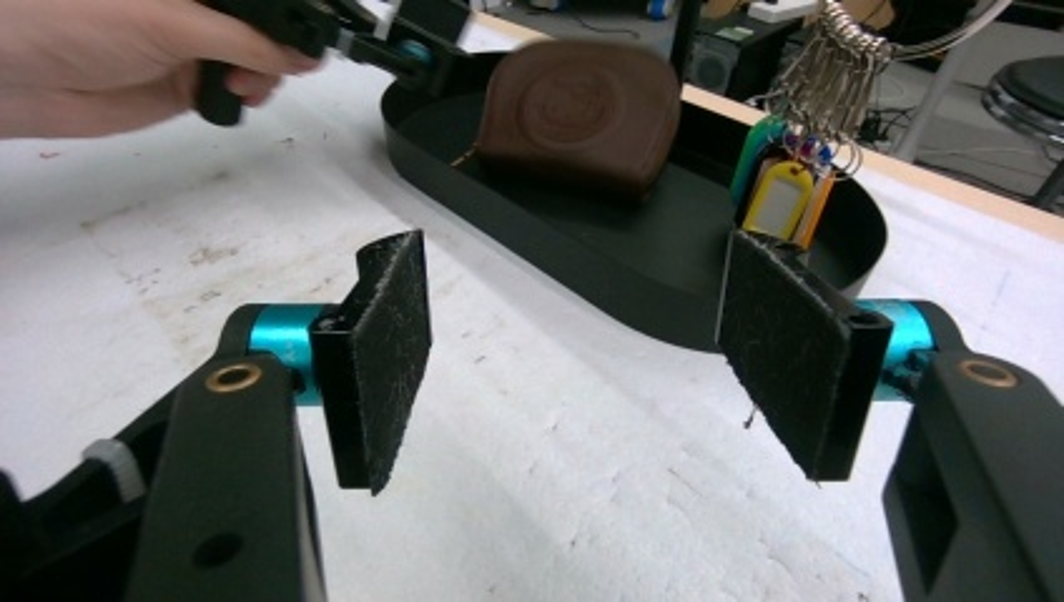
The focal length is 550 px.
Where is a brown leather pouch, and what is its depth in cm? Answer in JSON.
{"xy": [580, 104], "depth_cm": 30.3}
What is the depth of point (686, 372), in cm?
22.0
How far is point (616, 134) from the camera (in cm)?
29.7
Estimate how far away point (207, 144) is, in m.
0.34
